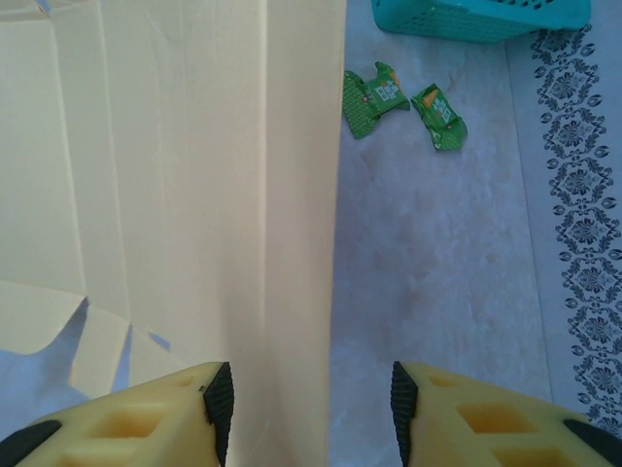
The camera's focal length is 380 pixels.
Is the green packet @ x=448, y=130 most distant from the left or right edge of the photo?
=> Left.
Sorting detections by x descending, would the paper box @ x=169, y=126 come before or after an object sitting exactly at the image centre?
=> After.
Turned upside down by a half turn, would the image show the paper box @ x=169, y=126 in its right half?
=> Yes.
